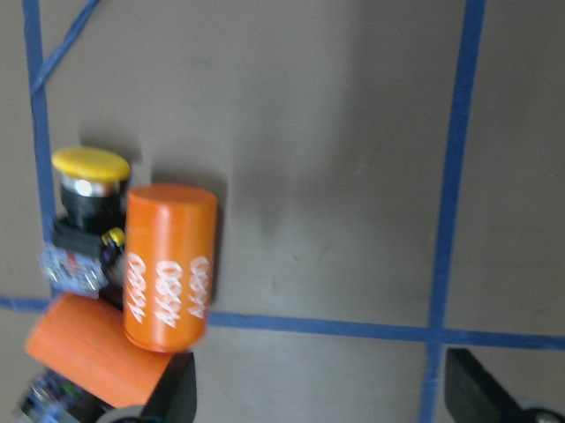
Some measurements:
Tell me the distance between the camera and the spot at (359, 166). Answer in cm. Answer in a sentence.
It's roughly 23.5 centimeters from the lens.
How far away from the viewer does the spot at (202, 134) sit, in cm? Tell me briefly.
23.8 centimeters.
I want to know how far the spot at (139, 345) is from the camera. Answer in cm. Answer in a sentence.
Its depth is about 22.2 centimeters.
the depth at the spot at (274, 195), in cm? Tell me briefly.
Looks like 24.2 centimeters.
How much is the distance from the spot at (312, 309) to the spot at (202, 134), in cm? Tell me briefly.
Best guess: 12.6 centimeters.
Estimate the real-world distance between the spot at (139, 345) and the spot at (359, 166). Answer in cm. Answer in a sentence.
They're about 15.7 centimeters apart.
How long would a straight line from the spot at (274, 195) to the spot at (199, 89) be, in cm? Tell me briefly.
Somewhere around 7.4 centimeters.
